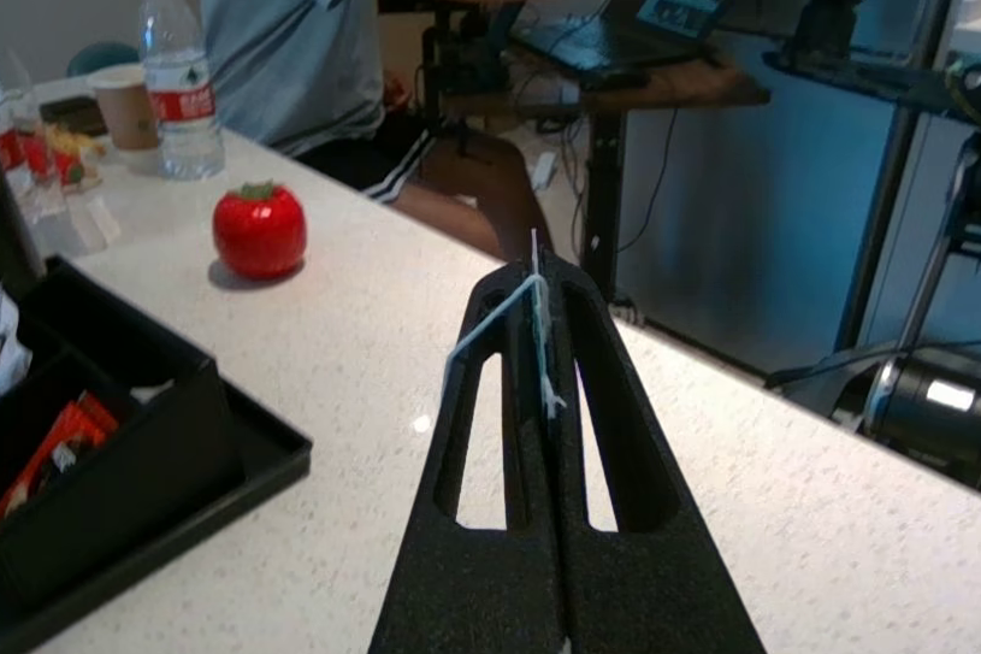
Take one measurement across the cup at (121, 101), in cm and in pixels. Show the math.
True span ≈ 9.5 cm
Endpoints: (113, 66), (132, 149)
Span in the image = √((132 - 113)² + (149 - 66)²) = 85 px
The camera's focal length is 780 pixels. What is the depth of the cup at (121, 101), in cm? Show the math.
Depth = focal length × true span / span in the image = 780 × 9.5 / 85 = 87.2 cm
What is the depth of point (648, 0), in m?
1.490
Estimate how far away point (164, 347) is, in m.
0.404
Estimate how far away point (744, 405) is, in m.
0.478
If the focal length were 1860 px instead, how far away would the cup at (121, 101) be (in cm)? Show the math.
Depth = focal length × true span / span in the image = 1860 × 9.5 / 85 = 207.9 cm
